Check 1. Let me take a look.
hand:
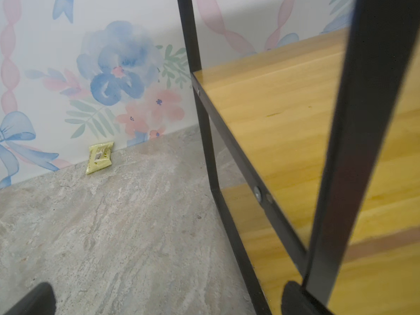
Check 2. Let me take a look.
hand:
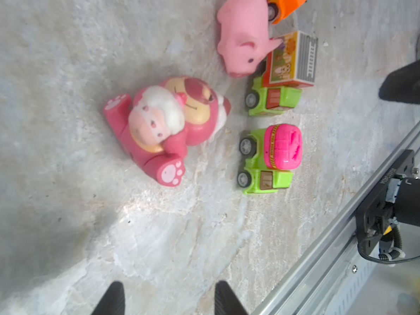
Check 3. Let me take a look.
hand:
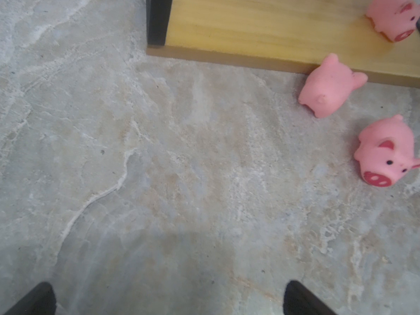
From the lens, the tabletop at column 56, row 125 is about 134 mm away.
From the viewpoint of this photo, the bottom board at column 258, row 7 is 221 mm away.
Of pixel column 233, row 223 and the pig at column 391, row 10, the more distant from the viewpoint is the pig at column 391, row 10.
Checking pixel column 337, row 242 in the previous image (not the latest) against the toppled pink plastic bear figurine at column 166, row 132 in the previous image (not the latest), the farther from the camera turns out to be pixel column 337, row 242 in the previous image (not the latest).
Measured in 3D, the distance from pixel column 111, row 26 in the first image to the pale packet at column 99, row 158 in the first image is 226 mm.
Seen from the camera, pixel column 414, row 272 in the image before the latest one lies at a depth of 580 mm.
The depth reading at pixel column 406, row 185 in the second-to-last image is 383 mm.
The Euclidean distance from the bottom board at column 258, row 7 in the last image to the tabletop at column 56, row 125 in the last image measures 193 mm.
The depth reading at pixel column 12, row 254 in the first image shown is 313 mm.
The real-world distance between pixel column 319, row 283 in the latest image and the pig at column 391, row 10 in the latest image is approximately 236 mm.
